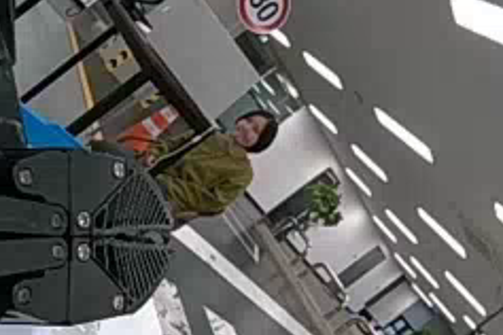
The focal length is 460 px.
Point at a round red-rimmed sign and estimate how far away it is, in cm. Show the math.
Position in the image: (266, 5)
Edges: (238, 8), (289, 8)
Apparent size = 289 - 238 = 51 px
Real size ~ 41.0 cm
Distance from the camera = focal length * real size / apparent size = 460 * 41.0 / 51 = 369.8 cm
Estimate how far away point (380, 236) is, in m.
8.309
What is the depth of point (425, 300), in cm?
840.9
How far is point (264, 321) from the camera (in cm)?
477.4
